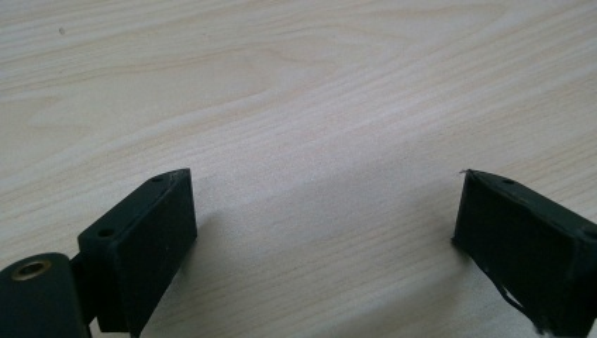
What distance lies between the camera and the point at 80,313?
0.050 meters

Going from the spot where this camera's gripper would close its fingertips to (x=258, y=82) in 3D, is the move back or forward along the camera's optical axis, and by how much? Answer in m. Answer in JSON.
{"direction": "forward", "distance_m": 0.020}

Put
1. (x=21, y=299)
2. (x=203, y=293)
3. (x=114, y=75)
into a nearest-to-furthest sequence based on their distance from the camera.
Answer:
(x=21, y=299)
(x=203, y=293)
(x=114, y=75)

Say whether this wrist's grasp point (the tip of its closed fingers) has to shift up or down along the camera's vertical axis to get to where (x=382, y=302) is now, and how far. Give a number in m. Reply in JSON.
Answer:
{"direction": "down", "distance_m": 0.033}

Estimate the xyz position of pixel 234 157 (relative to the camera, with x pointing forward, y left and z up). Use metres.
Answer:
(0.117, 0.025, 0.005)

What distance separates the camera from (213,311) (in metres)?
0.093

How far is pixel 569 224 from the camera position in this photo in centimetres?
6.2

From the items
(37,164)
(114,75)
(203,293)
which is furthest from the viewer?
(114,75)

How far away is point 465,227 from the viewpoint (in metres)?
0.090

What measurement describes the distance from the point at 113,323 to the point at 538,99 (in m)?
0.166

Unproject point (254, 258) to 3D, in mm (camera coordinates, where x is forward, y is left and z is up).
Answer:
(100, 15, -29)

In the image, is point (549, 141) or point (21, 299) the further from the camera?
point (549, 141)

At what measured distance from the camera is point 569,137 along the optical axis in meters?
0.119

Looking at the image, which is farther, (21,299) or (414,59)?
(414,59)

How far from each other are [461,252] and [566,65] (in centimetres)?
10.7

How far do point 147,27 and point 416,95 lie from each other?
13.3 cm

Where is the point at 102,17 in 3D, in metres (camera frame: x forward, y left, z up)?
(0.155, 0.101, 0.078)

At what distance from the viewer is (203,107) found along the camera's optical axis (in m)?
0.128

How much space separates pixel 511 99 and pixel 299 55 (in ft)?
0.307

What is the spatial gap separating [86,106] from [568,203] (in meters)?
0.191

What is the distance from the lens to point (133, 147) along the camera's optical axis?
12.0 cm

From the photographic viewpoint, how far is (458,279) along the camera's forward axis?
96 mm

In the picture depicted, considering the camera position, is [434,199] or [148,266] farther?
[434,199]

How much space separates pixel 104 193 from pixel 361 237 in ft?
0.306

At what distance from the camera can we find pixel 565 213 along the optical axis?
0.066m

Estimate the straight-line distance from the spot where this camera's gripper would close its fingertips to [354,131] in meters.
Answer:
0.027

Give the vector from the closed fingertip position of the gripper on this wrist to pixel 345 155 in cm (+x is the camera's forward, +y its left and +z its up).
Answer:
(0.3, -0.8, 1.3)
